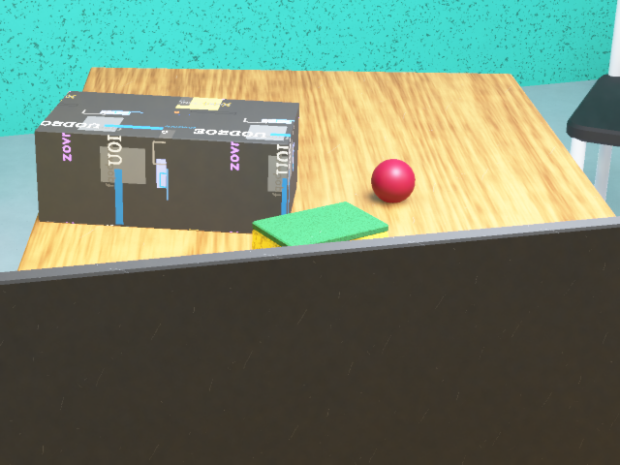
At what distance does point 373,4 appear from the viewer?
4.00 meters

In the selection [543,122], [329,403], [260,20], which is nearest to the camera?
[329,403]

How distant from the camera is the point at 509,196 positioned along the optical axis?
47.09 inches

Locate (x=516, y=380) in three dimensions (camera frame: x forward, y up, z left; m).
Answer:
(0.564, -0.064, -0.090)

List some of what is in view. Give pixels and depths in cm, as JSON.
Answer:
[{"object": "box", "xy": [167, 162], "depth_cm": 107.3}]

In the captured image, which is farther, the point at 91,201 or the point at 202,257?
the point at 91,201

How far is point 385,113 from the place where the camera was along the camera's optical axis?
1419mm

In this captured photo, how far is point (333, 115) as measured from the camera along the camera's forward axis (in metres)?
1.41

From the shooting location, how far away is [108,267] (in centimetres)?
48.0

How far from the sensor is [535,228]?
53.0 cm

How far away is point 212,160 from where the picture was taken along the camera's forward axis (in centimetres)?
106.9

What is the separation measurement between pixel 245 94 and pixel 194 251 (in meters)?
0.45

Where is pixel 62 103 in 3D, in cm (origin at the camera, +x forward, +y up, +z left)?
(114.3, 11.4, 21.8)

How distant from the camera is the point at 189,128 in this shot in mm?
1089

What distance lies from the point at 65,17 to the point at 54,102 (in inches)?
9.65

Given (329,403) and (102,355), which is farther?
(329,403)

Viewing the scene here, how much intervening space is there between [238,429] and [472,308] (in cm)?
10.8

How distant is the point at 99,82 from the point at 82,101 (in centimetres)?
35.1
